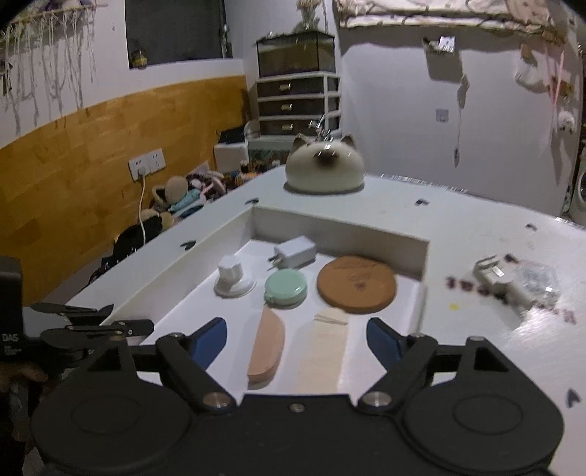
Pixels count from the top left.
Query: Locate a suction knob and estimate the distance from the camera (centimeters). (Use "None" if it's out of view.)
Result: [233, 280], 32 cm
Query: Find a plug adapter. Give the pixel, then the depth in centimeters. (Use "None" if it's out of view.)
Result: [296, 251], 36 cm
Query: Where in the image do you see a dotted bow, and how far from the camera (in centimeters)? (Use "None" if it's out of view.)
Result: None
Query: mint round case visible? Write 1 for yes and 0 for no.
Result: 1
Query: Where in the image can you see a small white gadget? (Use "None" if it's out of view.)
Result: [503, 280]
